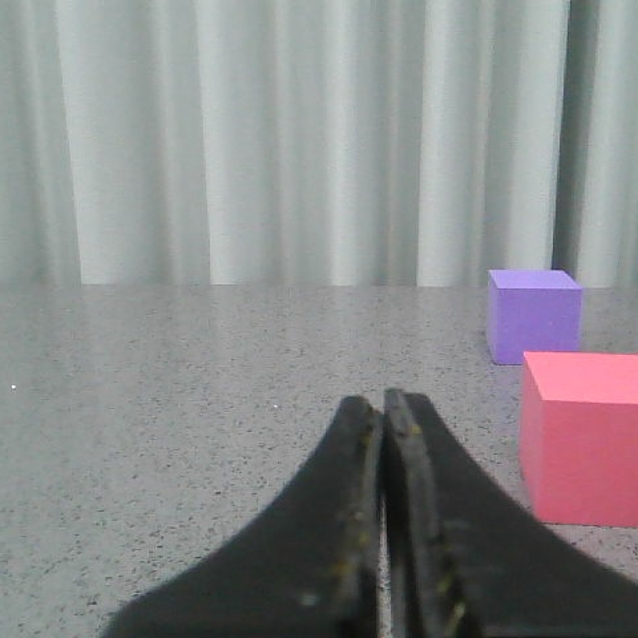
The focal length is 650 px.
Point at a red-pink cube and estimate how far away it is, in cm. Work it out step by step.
Location: (600, 440)
Opposite edges: (597, 525), (605, 354)
Size in pixels = sqrt((605 - 597)^2 + (525 - 354)^2) = 171 px
Real size: about 8.2 cm
Distance = focal length * real size / size in pixels = 650 * 8.2 / 171 = 31.2 cm
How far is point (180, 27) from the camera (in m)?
0.69
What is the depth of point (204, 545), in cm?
28.2
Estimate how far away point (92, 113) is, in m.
0.69
